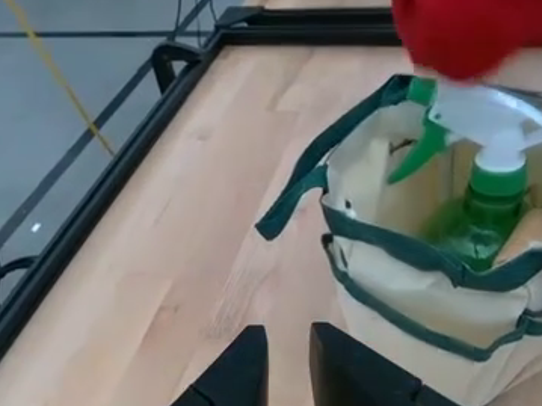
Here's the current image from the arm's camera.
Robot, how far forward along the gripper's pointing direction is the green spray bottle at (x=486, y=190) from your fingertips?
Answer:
19.6 cm
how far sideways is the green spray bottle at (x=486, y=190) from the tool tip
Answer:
14.1 cm right
